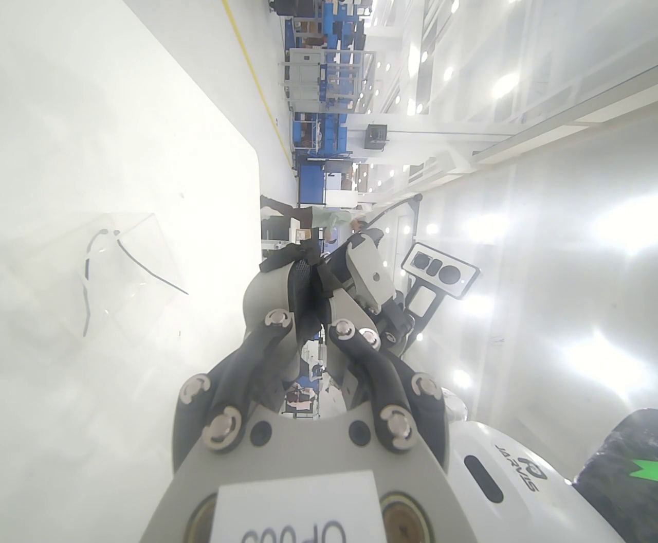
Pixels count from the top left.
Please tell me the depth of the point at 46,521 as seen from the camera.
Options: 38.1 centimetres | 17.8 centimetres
17.8 centimetres
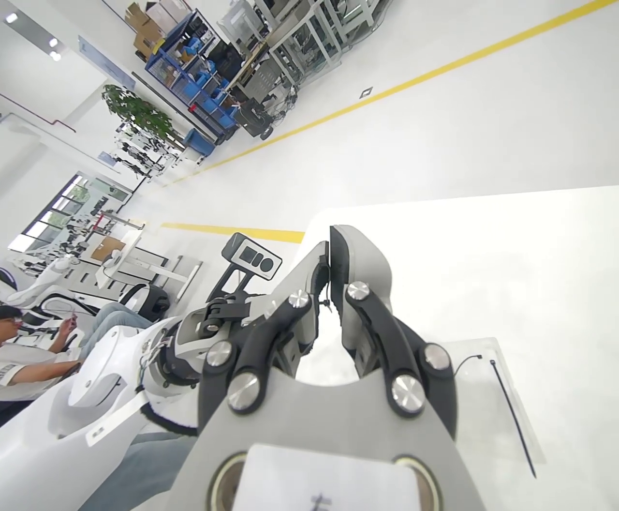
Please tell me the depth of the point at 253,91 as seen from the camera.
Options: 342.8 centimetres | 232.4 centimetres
342.8 centimetres
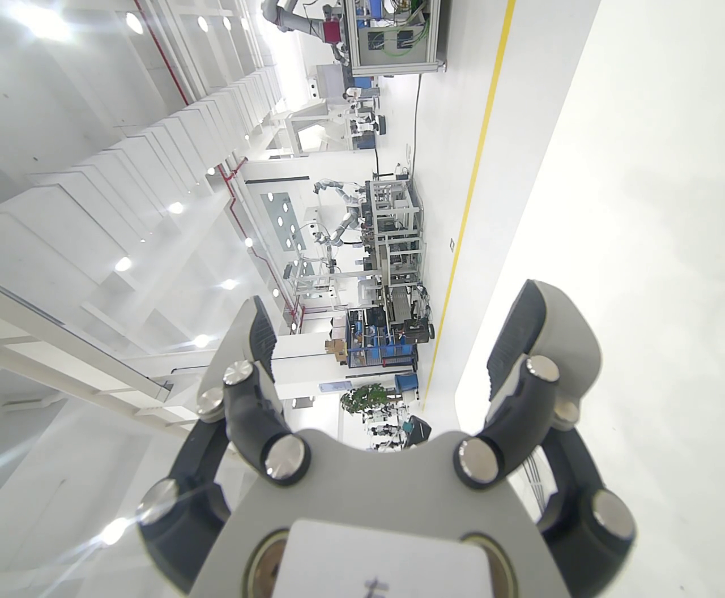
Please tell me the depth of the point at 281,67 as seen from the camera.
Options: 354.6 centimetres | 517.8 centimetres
517.8 centimetres
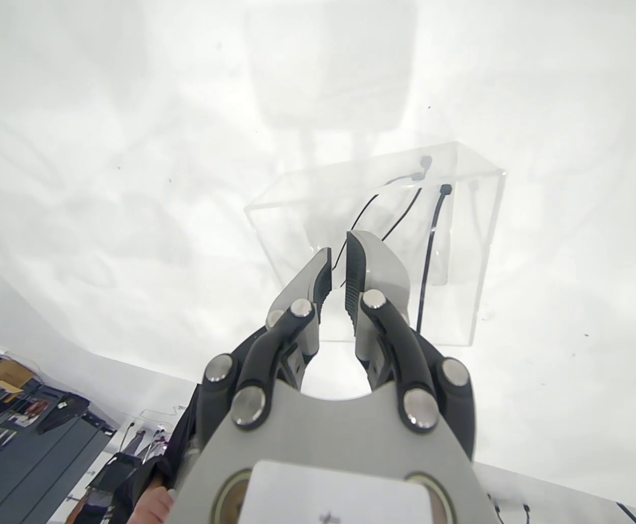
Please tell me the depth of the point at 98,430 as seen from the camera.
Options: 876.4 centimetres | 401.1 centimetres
401.1 centimetres
